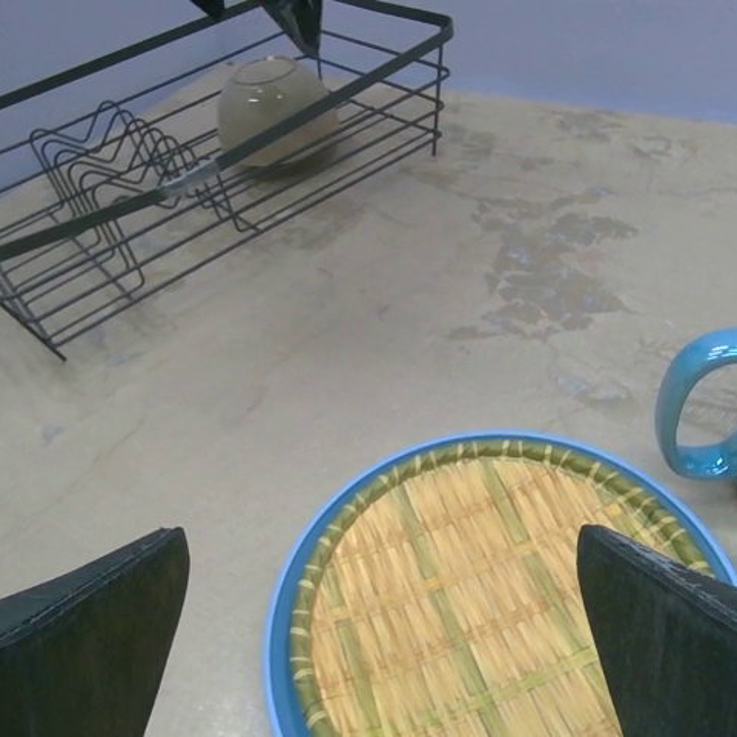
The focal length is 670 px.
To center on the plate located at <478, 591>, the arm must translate right.
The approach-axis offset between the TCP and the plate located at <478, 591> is 2.8 in.
